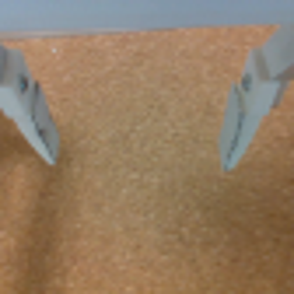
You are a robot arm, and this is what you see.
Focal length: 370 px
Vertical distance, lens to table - 363 mm
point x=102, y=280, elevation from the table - 0 mm
